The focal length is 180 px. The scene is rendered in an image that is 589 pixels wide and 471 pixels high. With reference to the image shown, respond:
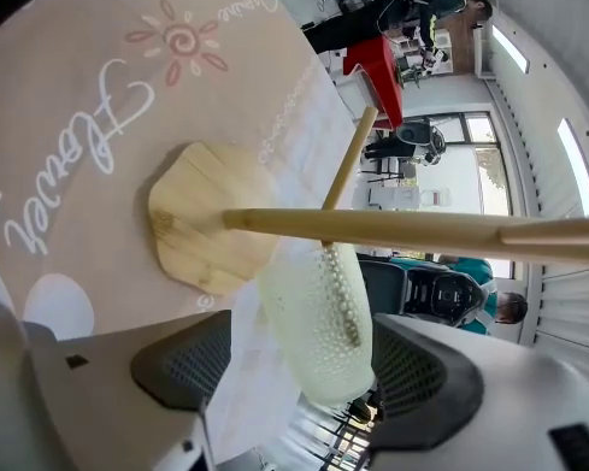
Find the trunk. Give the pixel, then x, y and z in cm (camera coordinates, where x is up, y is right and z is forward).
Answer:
(461,233), at (0.0, 7.2, 6.1)

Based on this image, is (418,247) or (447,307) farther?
(447,307)

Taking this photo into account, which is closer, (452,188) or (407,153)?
(407,153)

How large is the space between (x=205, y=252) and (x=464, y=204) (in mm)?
3899

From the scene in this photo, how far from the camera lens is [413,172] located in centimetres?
250.2

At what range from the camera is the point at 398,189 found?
2.732 m

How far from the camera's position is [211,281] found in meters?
0.173

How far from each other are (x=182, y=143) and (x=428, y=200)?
3.268 metres

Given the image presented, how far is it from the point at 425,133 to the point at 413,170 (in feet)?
2.417

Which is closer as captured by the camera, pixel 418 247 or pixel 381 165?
pixel 418 247

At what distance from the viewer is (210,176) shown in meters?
0.161

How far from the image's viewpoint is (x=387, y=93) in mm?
1019

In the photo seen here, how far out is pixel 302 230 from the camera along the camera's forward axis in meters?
0.115

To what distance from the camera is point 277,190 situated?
0.240 metres

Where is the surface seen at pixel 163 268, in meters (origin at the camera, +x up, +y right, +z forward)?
(-0.028, -0.110, 0.135)

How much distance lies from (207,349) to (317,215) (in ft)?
0.301

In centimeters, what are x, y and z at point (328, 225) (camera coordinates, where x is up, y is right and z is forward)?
(0.5, 1.9, 10.3)

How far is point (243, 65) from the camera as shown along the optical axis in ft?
0.569
